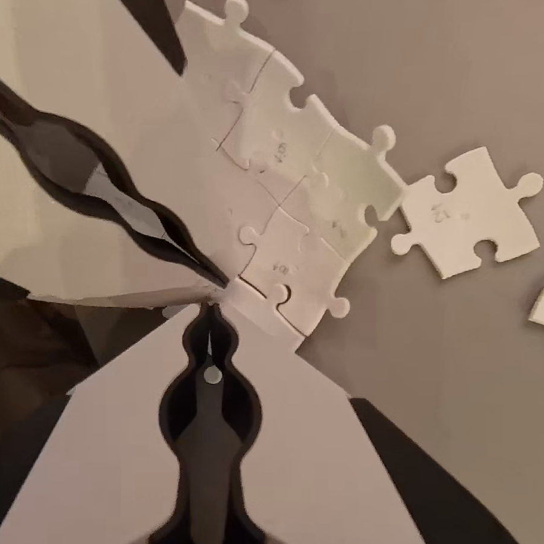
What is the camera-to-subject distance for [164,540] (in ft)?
0.203

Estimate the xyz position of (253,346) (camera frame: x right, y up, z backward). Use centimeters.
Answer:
(-0.5, -1.8, -11.0)

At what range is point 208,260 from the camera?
128 mm

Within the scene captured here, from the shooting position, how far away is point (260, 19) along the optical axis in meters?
0.172

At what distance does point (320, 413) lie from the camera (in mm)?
90

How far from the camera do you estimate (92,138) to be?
0.332ft

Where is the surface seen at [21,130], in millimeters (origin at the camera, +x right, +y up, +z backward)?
(-98, 52, -185)

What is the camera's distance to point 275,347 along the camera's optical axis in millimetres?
111

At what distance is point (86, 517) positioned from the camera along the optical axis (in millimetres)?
63

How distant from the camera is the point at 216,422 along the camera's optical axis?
0.149 metres

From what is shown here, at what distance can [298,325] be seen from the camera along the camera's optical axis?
14.7 centimetres
